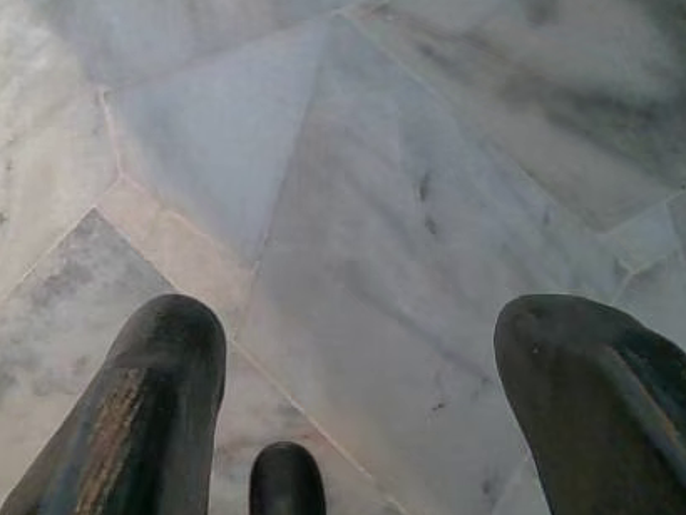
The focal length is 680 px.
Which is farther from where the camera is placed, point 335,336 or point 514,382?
point 335,336

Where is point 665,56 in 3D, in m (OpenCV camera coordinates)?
(0.318, -0.198, 0.709)

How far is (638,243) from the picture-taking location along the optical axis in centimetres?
67.8

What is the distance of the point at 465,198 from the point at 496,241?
5.2 centimetres

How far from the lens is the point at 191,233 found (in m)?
0.678

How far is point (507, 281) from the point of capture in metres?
0.670

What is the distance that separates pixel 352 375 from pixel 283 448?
9.7cm

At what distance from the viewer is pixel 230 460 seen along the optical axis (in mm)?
641

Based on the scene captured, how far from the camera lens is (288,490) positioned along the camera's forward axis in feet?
1.975

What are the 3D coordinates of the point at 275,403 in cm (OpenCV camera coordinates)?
(-6.6, 14.4, 65.0)

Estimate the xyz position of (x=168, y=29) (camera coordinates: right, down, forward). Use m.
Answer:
(-0.184, -0.238, 0.713)

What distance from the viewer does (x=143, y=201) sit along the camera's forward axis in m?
0.683

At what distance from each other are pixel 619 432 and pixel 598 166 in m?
0.669

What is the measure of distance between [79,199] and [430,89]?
37.6 cm

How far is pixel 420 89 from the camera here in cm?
70.1

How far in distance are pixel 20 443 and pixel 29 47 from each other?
0.418m

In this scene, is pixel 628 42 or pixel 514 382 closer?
pixel 514 382

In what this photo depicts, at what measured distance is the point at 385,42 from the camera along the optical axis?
2.324 ft

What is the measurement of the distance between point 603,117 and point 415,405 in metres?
0.340

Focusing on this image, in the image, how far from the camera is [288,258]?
673 mm
